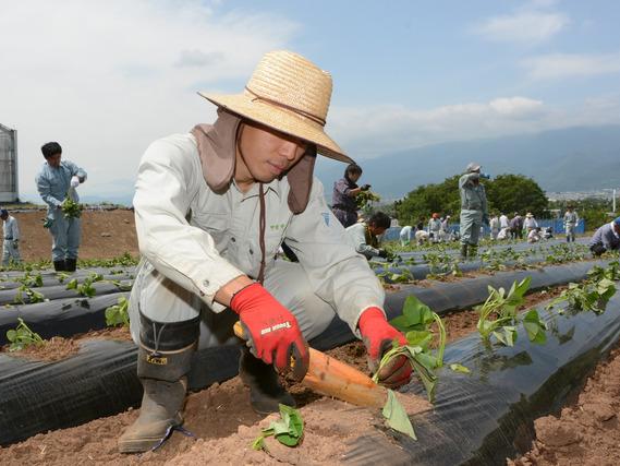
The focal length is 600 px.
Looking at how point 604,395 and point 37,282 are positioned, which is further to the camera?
point 37,282

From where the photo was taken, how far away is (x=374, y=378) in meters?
1.94

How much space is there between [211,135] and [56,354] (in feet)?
4.26

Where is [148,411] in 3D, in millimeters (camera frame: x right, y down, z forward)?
(-608, 673, 2253)

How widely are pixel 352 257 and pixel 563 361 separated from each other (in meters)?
1.24

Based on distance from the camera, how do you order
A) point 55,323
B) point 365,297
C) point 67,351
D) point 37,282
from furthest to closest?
1. point 37,282
2. point 55,323
3. point 67,351
4. point 365,297

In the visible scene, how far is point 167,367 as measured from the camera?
7.28 ft

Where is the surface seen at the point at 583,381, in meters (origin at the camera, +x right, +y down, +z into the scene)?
(1.39, 0.76, 3.07)

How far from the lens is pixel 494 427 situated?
2036mm

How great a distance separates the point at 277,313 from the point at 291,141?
699 mm

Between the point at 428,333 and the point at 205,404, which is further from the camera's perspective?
the point at 205,404

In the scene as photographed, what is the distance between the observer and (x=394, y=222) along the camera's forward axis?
60.1 meters

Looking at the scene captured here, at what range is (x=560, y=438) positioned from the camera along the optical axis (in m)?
2.26

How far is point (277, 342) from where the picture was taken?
169 cm

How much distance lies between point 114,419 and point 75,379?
0.82 ft

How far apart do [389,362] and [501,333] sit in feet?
3.71

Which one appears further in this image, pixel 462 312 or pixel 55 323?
pixel 462 312

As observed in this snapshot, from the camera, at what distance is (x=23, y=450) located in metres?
2.27

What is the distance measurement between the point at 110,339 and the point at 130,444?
3.00 ft

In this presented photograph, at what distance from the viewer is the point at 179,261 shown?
180 cm

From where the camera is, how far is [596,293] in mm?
4102

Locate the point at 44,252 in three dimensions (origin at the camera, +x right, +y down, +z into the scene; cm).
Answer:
(-999, 74, 2243)

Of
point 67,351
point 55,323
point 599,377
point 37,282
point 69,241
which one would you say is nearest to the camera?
point 67,351
